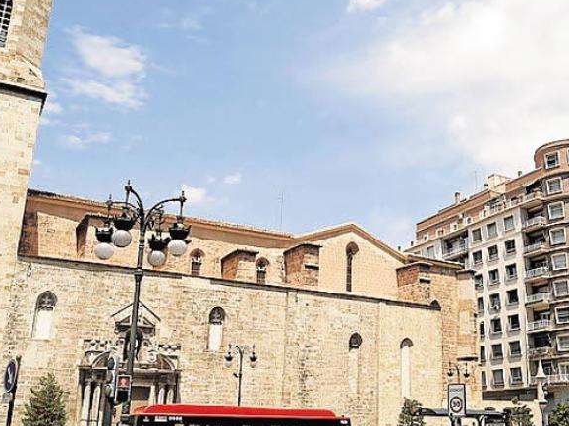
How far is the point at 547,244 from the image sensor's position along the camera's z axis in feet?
207

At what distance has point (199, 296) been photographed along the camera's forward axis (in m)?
43.6

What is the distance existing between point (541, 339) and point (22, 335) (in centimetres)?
4470

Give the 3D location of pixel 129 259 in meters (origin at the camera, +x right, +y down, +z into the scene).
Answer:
(-9.44, 2.87, 45.48)

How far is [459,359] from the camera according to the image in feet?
164

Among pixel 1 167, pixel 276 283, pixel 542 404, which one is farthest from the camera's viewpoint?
pixel 542 404

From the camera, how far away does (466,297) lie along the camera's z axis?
5212 cm

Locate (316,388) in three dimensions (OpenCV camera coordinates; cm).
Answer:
(225, 1126, 4512)

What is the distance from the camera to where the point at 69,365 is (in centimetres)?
3903

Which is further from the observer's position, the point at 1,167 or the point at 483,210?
the point at 483,210

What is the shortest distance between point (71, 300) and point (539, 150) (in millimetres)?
47594

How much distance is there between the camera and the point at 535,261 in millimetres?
65006

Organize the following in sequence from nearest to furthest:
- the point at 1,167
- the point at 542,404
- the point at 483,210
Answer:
the point at 1,167
the point at 542,404
the point at 483,210

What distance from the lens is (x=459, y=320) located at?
5134 centimetres

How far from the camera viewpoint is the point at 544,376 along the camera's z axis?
59997mm

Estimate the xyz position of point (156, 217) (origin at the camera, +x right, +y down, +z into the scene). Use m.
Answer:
(-3.13, 0.10, 18.22)

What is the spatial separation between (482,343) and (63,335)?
4415 cm

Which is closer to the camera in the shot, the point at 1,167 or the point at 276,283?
the point at 1,167

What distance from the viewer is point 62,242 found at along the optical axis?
147 feet

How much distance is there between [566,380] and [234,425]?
37.3 m

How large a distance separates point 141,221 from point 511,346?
187ft

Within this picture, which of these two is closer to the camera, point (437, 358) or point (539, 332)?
point (437, 358)

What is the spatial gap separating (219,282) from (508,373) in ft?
114
